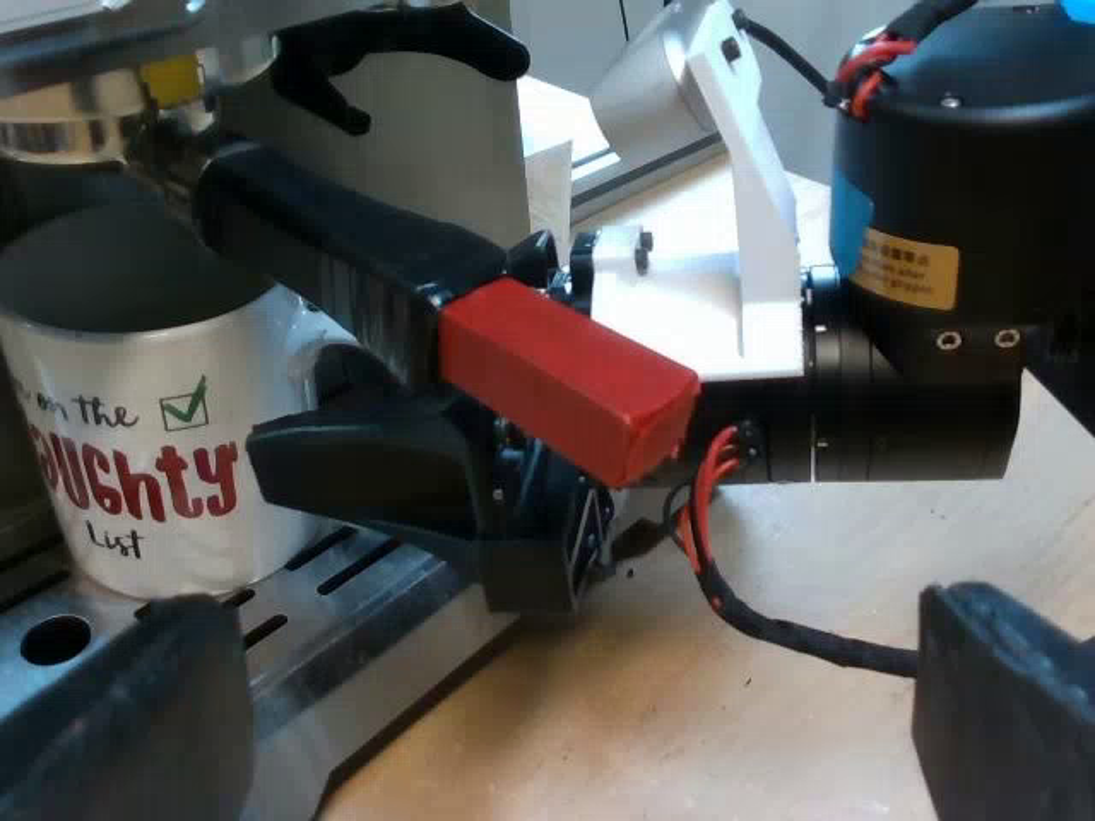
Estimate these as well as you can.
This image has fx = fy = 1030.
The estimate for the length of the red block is 5 centimeters.
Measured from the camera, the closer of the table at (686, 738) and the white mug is the white mug.
